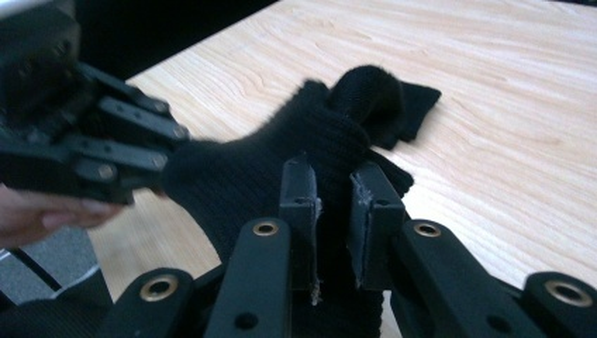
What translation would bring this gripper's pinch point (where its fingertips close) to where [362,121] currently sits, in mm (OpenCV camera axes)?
(13, -23, -7)

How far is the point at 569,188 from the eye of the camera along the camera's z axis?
0.748 feet

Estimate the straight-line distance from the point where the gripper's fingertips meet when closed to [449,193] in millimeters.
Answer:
172

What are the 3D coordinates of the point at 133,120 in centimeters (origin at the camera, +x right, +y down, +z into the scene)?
(-8.9, -2.6, 16.5)

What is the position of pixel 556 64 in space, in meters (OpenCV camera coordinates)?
(0.273, -0.110, 0.320)

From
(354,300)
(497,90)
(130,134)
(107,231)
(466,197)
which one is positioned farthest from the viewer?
(497,90)

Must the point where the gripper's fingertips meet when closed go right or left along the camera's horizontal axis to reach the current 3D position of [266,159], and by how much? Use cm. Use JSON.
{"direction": "left", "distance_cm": 1.9}

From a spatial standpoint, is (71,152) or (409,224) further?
(71,152)

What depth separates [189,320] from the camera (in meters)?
0.056

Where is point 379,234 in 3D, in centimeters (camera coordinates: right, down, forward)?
(2.0, 1.6, 7.5)

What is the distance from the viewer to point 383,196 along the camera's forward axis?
0.077 meters

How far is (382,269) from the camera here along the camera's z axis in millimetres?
78

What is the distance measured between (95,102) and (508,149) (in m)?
0.306

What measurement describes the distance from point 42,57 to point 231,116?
0.220 metres

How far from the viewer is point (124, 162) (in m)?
0.150

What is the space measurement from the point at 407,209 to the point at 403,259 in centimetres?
18.3

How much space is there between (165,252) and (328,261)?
0.203m

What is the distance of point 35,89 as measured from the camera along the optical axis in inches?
5.64

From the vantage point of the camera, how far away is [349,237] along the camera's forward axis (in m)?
0.089

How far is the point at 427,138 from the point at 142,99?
236mm

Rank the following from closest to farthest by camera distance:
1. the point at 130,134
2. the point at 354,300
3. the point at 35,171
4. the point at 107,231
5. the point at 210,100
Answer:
the point at 354,300 → the point at 35,171 → the point at 130,134 → the point at 107,231 → the point at 210,100

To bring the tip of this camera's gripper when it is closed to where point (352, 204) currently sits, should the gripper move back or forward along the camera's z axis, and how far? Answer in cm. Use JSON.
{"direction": "back", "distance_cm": 2.4}

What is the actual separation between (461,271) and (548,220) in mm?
217

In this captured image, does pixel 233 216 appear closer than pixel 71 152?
Yes

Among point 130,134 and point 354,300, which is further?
point 130,134

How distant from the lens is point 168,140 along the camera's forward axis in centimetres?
17.0

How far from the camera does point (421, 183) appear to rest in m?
0.253
